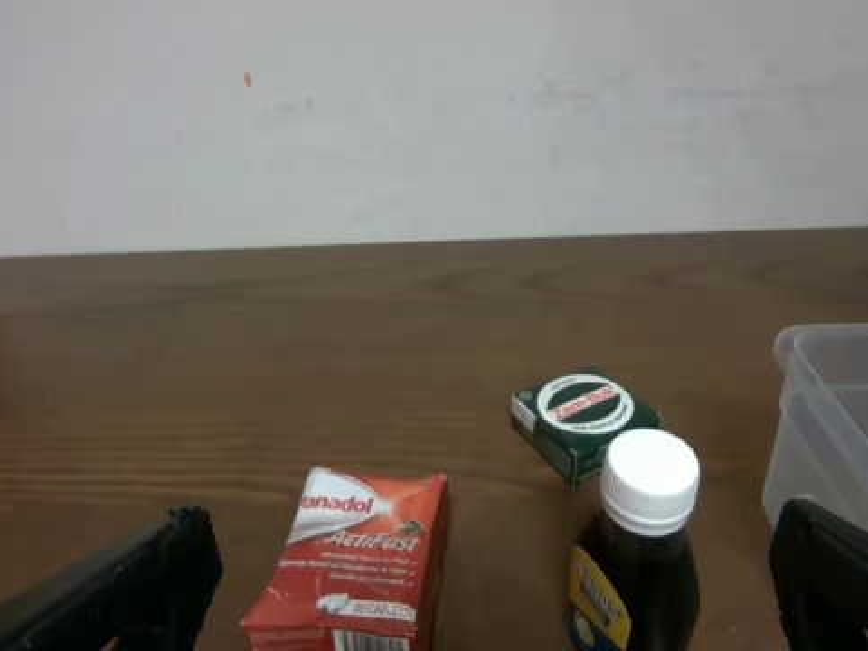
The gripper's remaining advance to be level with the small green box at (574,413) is 213 mm.
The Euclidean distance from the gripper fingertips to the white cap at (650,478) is 102 mm.
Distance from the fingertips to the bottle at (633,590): 128 mm.
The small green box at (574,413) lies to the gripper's right.
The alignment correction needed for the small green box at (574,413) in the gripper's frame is 55 mm to the right and 123 mm down.
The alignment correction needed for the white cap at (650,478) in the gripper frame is 53 mm to the right and 50 mm down.
